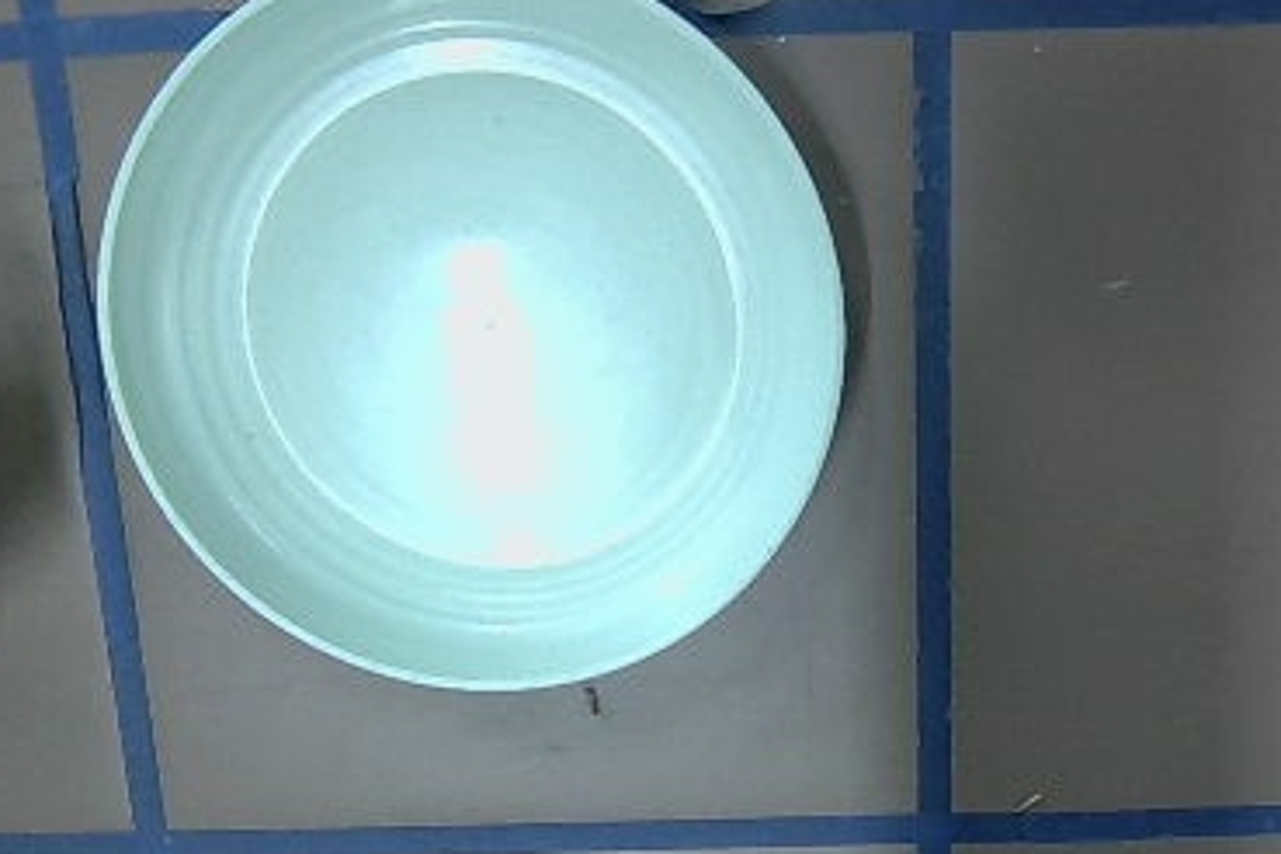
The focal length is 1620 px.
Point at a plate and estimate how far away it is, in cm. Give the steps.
Pixel: (470, 293)
Edge pixels: (98, 315), (841, 315)
Size in the image = 841 - 98 = 743 px
Real size ≈ 19.6 cm
Distance from the camera = focal length × real size / size in the image = 1620 × 19.6 / 743 = 42.7 cm
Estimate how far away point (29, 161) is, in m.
0.441
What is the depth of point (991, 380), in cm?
45.8
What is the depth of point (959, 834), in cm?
49.4
